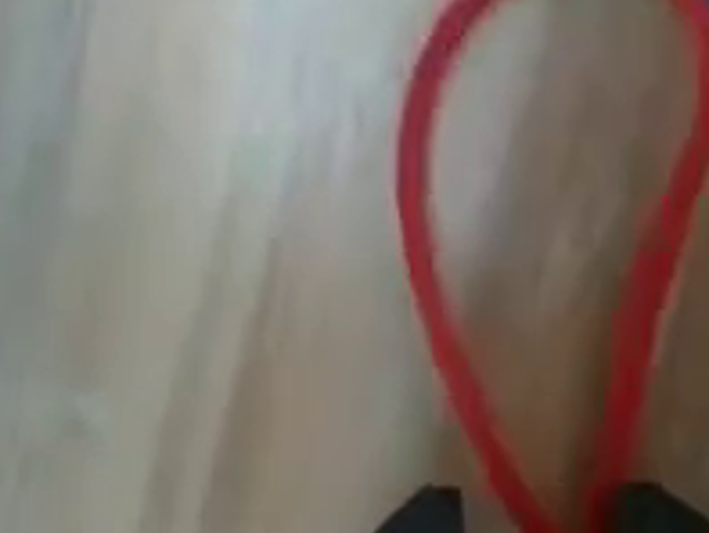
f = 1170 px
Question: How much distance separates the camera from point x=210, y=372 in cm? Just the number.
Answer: 11.5

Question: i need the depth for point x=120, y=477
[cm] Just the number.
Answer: 11.8

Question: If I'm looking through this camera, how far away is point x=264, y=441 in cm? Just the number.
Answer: 11.5

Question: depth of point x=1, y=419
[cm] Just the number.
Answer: 12.0

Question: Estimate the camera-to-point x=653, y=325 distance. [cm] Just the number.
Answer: 10.5

